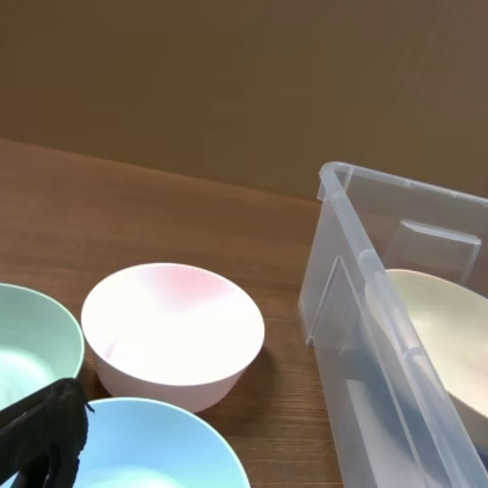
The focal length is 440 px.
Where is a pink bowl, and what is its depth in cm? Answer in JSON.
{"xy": [171, 320], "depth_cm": 34.4}
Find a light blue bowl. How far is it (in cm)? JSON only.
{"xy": [153, 448], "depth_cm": 23.9}
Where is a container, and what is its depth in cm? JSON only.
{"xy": [397, 222], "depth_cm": 41.9}
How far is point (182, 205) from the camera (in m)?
0.527
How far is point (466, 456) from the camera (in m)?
0.160
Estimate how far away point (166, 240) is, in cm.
45.3
